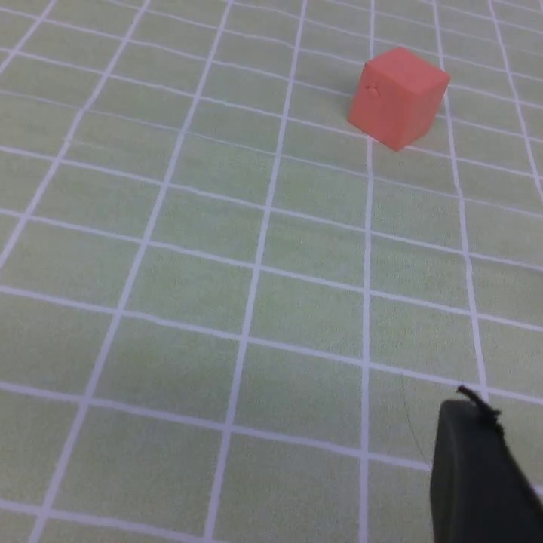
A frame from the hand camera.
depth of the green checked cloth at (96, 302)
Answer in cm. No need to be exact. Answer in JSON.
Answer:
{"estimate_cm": 26}
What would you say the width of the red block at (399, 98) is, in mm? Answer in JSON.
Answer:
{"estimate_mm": 49}
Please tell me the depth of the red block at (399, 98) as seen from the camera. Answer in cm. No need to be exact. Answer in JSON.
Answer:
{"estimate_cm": 36}
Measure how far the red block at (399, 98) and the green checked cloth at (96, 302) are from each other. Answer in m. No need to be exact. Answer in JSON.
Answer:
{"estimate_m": 0.19}
